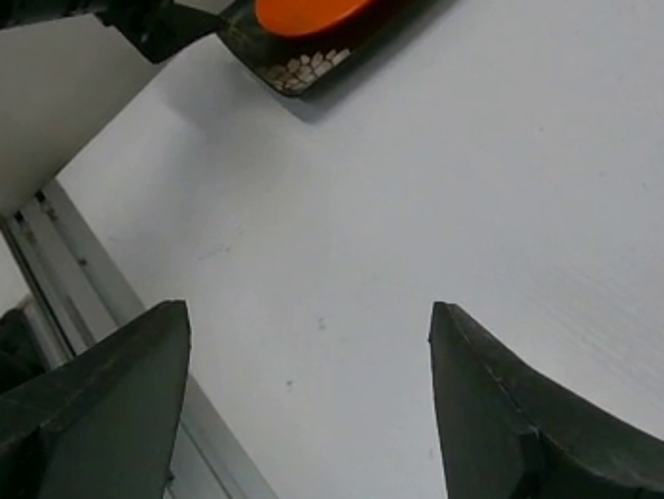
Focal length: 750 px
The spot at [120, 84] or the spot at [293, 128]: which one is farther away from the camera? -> The spot at [120, 84]
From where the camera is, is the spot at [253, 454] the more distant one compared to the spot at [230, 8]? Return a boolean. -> False
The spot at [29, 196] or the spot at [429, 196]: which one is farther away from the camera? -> The spot at [29, 196]
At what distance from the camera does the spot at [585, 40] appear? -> Around 0.473 m
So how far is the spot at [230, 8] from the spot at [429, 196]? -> Around 0.322 m
